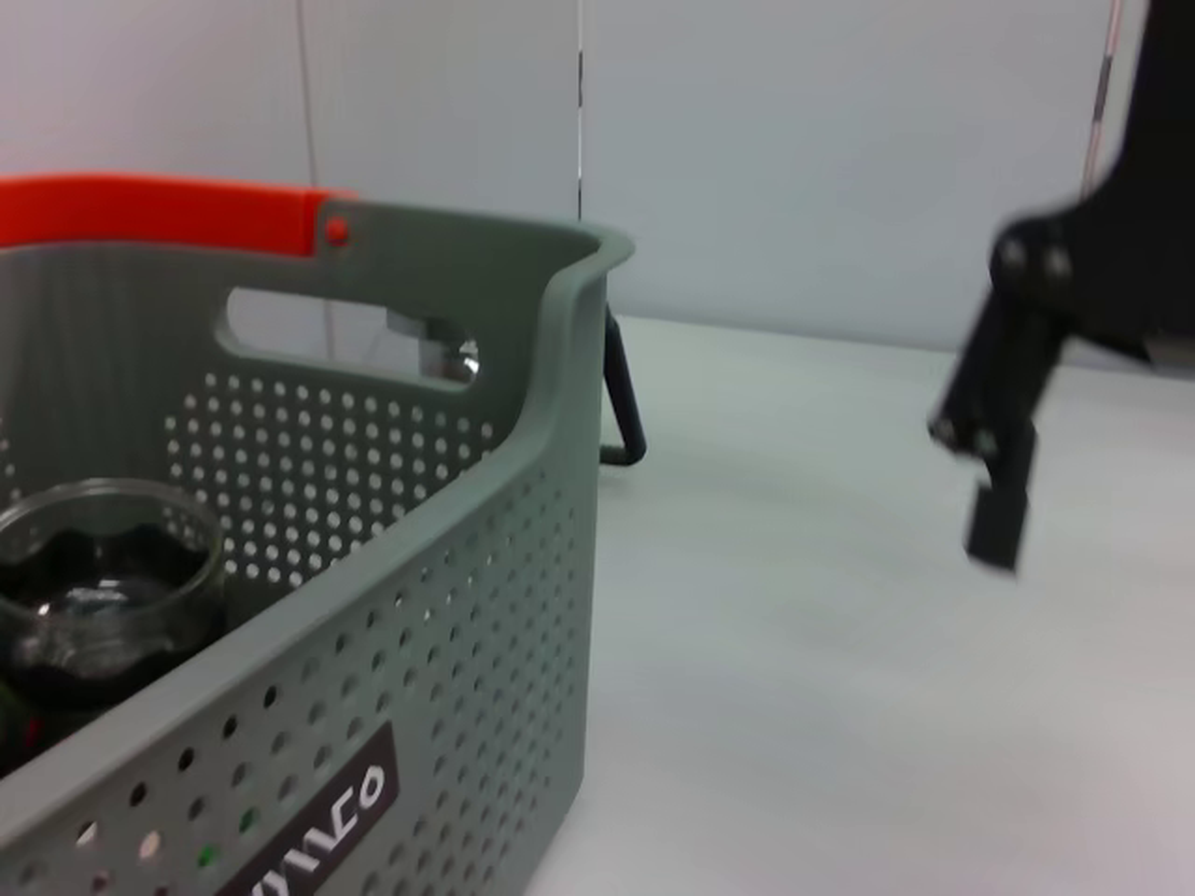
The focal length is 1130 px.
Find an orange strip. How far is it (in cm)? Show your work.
Pixel: (60, 206)
Edges: (165, 242), (167, 178)
Apparent size = sqrt((167 - 165)**2 + (242 - 178)**2) = 64 px
True size ~ 2.3 cm
Depth = focal length * true size / apparent size = 1130 * 2.3 / 64 = 40.6 cm
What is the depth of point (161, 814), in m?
0.187
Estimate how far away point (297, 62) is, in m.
0.575
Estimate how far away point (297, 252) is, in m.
0.408
